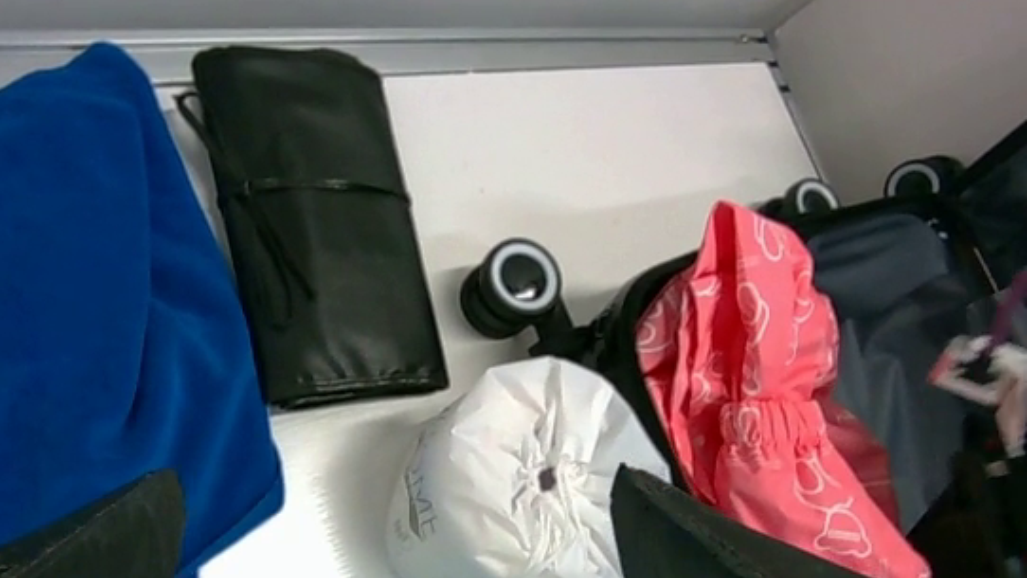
Input: For a time-of-flight sensor at the lens, would the wheel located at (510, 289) or the caster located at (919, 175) return its echo earlier? Answer the caster or the wheel.
Output: the wheel
Input: If the caster were moved to the other side of the wheel, which way would it travel in the picture, right or left?
Output: left
Input: Suppose a robot labels objects in order along a horizontal pass, and the caster gets a later label than the wheel. Did it start at the right or left?
Output: left
Input: Going from the bottom of the image toward the top, which do you get to later: the wheel or the caster?
Output: the caster
Input: Adding atmospheric haze in post, where far objects fade toward gray, which of the wheel or the caster would keep more of its original color?
Output: the wheel
